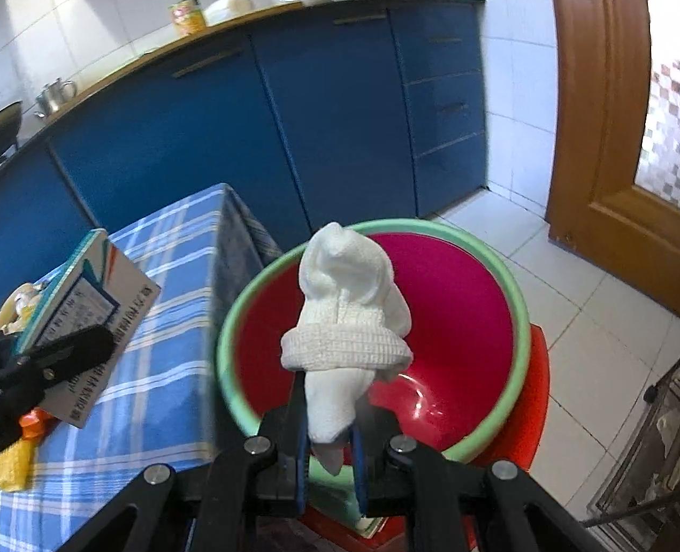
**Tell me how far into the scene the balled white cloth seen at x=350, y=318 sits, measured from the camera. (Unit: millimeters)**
Somewhere near 109mm.

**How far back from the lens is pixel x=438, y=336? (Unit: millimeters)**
That's 378mm.

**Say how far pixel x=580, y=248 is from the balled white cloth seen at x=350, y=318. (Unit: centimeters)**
Just about 108.3cm.

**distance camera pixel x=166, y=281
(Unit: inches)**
About 12.3in.

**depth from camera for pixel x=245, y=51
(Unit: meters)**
That's 0.550m.

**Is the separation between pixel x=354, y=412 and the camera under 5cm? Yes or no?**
No

